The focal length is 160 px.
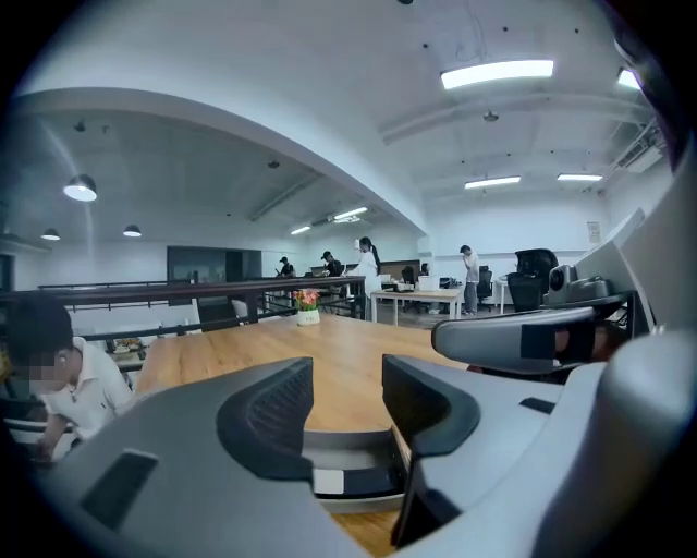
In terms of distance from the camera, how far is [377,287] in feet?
8.524

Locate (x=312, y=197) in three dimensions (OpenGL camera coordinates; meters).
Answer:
(-1.097, 2.457, -4.773)

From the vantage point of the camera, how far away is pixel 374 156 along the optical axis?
2.319 metres

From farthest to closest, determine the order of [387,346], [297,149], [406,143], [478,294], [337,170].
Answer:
[478,294], [406,143], [337,170], [297,149], [387,346]

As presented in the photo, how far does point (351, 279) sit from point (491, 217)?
490.4 centimetres

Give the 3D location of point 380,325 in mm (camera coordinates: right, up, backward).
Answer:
(184, -269, -882)

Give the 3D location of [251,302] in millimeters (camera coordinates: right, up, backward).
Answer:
(-645, -172, -1007)

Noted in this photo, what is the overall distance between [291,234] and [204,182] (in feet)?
12.297

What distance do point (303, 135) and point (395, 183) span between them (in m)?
2.257

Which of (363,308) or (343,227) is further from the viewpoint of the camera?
(343,227)

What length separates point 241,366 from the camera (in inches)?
17.34

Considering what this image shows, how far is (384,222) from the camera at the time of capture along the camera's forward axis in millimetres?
5776

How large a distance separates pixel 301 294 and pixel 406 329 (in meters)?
0.608

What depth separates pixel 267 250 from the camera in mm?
6215

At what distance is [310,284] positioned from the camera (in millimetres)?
1392

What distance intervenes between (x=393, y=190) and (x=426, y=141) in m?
1.316

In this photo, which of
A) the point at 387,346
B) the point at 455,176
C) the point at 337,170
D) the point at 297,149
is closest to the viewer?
the point at 387,346

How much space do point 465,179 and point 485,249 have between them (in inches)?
81.41

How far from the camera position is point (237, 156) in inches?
101.14

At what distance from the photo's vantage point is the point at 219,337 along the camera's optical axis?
64.7cm

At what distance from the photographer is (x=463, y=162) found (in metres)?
2.973

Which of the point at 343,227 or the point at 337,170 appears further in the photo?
the point at 343,227

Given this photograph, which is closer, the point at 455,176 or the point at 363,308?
the point at 363,308
